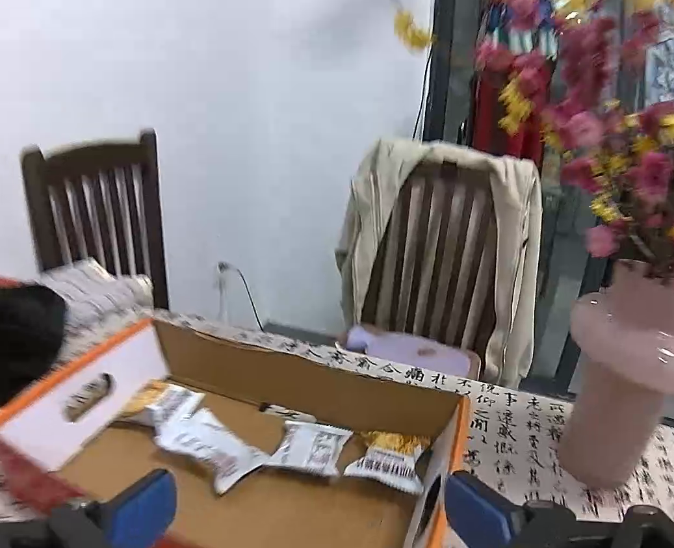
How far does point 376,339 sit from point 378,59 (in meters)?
1.103

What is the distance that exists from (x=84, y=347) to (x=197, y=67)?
107.8cm

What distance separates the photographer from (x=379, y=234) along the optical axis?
1286 mm

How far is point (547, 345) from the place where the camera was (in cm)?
193.2

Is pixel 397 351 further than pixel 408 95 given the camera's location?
No

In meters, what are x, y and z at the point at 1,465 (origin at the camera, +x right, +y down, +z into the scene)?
(-0.261, 0.137, 0.286)

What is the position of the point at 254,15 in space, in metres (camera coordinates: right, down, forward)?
(-0.277, -0.946, 1.550)

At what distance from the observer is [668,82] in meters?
1.751

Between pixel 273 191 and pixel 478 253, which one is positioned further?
pixel 273 191

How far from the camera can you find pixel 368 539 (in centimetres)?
31.3

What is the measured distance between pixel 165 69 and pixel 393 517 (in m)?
1.264

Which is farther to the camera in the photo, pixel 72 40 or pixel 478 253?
pixel 478 253

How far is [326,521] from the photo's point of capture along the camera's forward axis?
1.072ft

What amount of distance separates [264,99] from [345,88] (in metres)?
0.305

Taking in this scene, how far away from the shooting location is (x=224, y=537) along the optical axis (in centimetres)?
30.1

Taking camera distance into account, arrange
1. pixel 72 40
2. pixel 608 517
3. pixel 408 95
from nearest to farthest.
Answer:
pixel 608 517, pixel 72 40, pixel 408 95

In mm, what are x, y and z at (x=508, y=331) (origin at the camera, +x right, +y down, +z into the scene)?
(451, 138, 1208)

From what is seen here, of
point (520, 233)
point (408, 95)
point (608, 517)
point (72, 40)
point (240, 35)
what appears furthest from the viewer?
point (408, 95)

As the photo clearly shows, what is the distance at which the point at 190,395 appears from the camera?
42.6cm

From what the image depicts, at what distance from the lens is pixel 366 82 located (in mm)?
1730

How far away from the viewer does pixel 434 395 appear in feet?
1.299

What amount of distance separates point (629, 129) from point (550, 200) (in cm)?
172.7

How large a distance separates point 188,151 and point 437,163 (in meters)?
0.716
